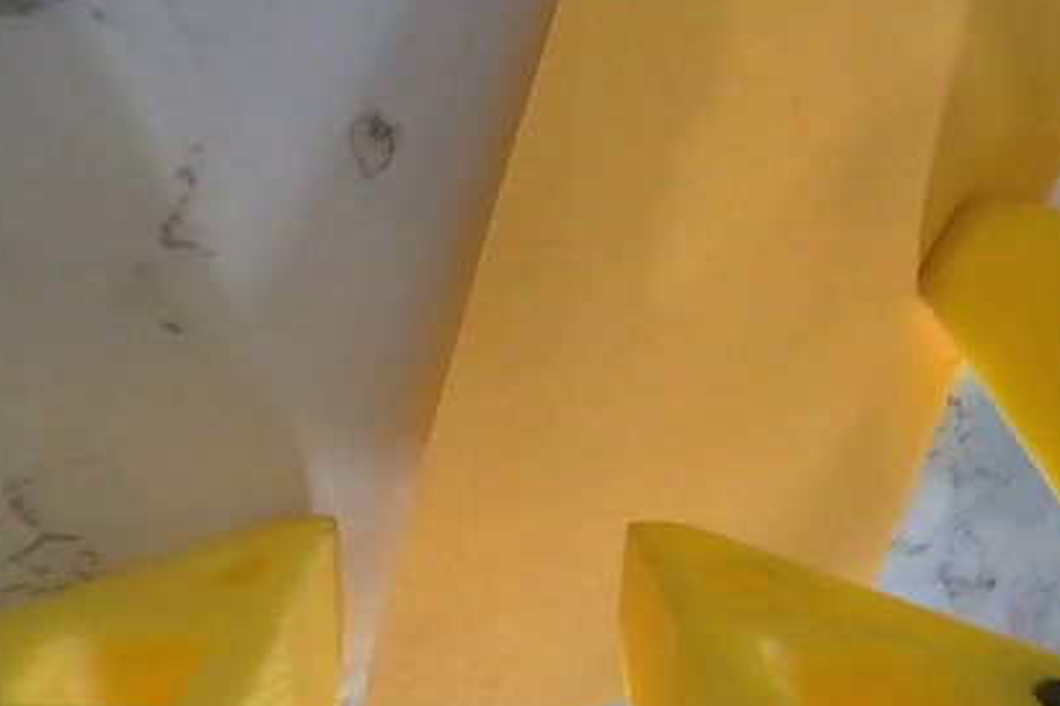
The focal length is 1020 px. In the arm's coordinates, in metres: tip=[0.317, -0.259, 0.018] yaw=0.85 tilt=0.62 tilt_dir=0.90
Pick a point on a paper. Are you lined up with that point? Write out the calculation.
Paper: pixel (763, 159)
Spot straight below the gripper: (445, 531)
Gap right in the picture ≈ 0.039 m
Gap up in the picture ≈ 0.030 m
Picture right, in the arm's axes = (cos(yaw), sin(yaw)) = (cos(0.85), sin(0.85)) = (0.660, 0.751)
Picture up, in the arm's axes = (-sin(yaw), cos(yaw)) = (-0.751, 0.660)
Move = gap right * picture right + gap up * picture up = 0.039 * (0.660, 0.751) + 0.030 * (-0.751, 0.660) = (0.003, 0.049) m
New position = tip + move = (0.317, -0.259) + (0.003, 0.049) = (0.320, -0.210) m
Distance to move = sqrt(0.003^2 + 0.049^2) = 0.049 m
Lined up (within 0.02 m)? 0.049 >= 0.02, so no
